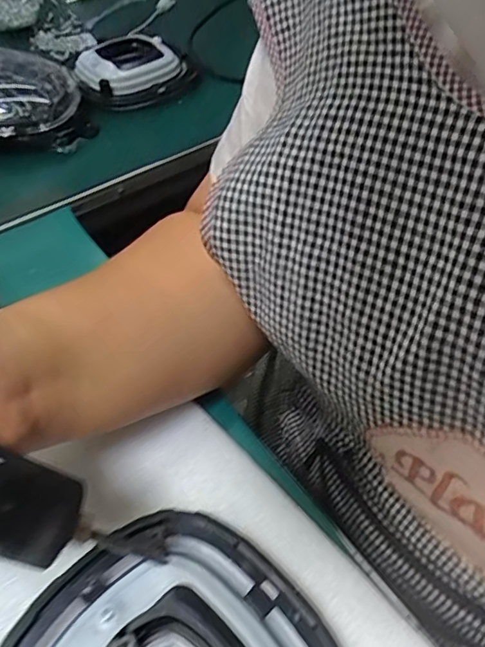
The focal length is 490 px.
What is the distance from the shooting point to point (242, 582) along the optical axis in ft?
0.757

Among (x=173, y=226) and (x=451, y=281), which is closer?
(x=451, y=281)

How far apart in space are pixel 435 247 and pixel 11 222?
0.352 metres

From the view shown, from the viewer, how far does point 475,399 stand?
0.185m

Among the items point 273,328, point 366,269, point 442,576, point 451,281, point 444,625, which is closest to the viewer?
point 451,281

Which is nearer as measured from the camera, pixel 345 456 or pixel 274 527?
pixel 274 527

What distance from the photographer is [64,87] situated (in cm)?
46.4

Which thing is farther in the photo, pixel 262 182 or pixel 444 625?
pixel 444 625

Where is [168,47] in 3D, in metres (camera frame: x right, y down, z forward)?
(-0.083, -0.310, 0.553)

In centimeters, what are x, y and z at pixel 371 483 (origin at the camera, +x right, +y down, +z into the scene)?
(7.7, 9.5, 29.3)

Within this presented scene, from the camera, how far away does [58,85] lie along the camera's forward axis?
456 mm

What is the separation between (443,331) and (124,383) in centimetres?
14.3

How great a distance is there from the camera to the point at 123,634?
201 millimetres

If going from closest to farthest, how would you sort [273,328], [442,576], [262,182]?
[262,182]
[273,328]
[442,576]

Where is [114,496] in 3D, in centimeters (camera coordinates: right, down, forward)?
(-7.0, 9.4, 26.8)

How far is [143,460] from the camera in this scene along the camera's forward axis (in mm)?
281

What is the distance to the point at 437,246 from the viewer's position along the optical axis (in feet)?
0.601

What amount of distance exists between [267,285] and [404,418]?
0.286 feet

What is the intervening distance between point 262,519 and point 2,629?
0.431 feet

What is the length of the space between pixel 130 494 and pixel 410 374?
0.165m

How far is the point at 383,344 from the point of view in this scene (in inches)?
8.09

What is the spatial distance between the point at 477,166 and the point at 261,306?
0.118 metres

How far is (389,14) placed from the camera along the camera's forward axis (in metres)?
0.199
